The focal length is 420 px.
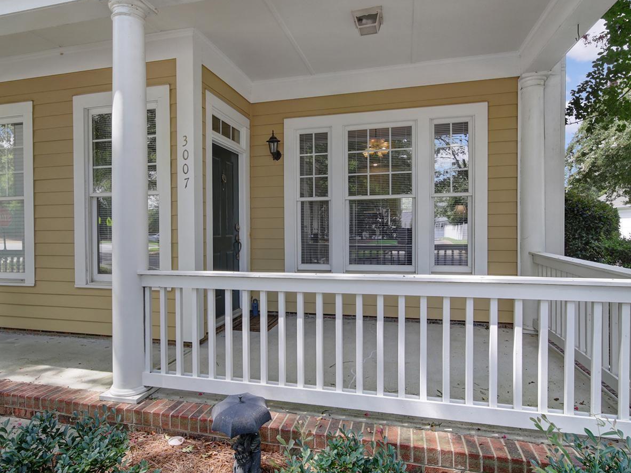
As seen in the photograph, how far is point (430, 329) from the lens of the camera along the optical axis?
4.51 m

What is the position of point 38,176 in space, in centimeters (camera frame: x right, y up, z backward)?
(-293, 64, -438)

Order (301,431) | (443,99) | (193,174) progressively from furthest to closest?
(443,99) > (193,174) > (301,431)

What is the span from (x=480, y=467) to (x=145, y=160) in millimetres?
2596

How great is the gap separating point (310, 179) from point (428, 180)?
1.39 meters

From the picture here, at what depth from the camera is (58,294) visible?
14.3 feet

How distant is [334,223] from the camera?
16.6 ft

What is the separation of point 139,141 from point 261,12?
1646 mm

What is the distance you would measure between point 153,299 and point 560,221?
408 centimetres

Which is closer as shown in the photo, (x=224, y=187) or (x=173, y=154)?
(x=173, y=154)

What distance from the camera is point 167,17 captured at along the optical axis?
11.7 ft

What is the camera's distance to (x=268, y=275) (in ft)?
8.78

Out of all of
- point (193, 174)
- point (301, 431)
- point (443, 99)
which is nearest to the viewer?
point (301, 431)

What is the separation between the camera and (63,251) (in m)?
4.35

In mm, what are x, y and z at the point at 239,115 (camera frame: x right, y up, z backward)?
(-893, 1421, -4887)

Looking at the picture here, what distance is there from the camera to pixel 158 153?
3917mm

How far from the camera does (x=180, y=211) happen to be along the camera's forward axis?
12.6 feet

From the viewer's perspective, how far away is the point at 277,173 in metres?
5.20

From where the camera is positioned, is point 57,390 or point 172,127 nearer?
point 57,390

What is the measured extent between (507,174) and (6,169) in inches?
215

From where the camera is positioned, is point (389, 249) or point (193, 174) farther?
point (389, 249)

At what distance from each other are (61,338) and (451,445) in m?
3.86

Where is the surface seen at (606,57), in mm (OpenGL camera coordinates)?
(3020, 1871, -4425)
